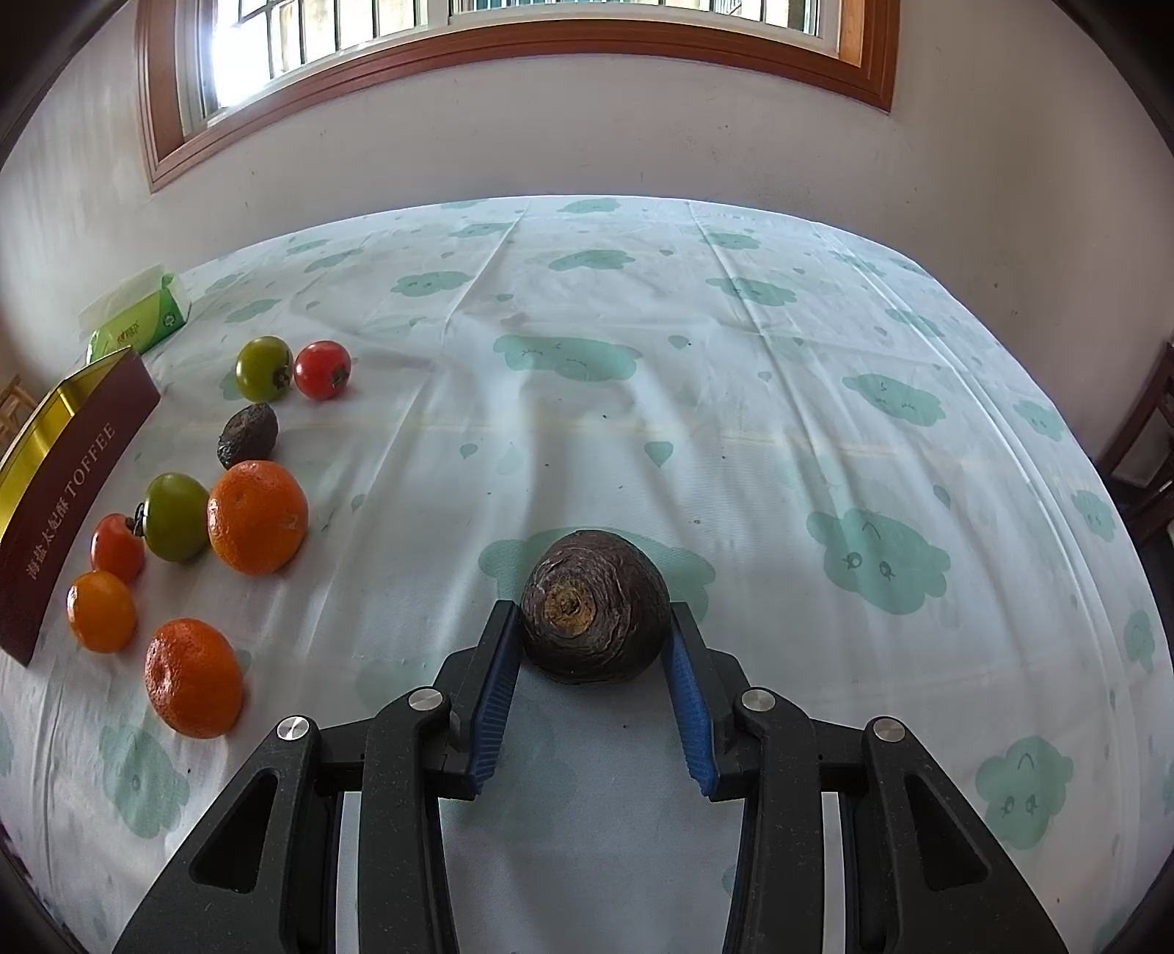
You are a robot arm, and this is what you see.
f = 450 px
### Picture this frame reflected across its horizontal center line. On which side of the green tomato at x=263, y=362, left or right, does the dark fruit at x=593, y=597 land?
right

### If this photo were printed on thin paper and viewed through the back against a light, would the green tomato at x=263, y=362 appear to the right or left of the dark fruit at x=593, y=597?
right

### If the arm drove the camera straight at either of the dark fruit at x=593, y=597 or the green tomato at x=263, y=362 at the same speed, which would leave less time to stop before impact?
the dark fruit

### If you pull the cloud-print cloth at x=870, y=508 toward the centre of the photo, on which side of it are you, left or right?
left

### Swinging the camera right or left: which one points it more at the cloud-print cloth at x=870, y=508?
right

